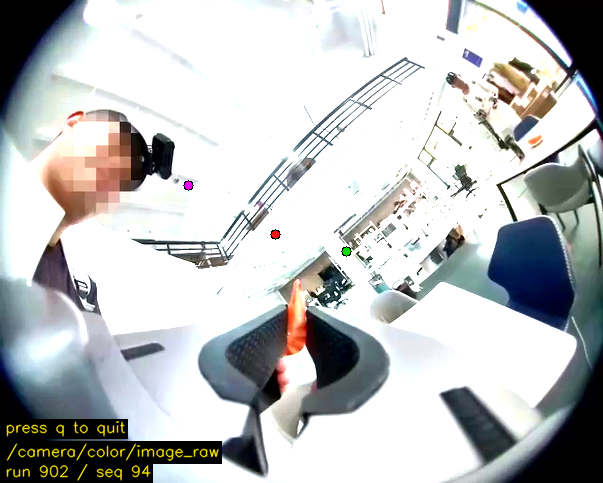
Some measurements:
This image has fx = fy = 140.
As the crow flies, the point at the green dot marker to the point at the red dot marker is 1.5 meters.
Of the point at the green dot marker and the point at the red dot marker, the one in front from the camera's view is the point at the green dot marker.
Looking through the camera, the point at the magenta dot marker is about 3.8 meters away.
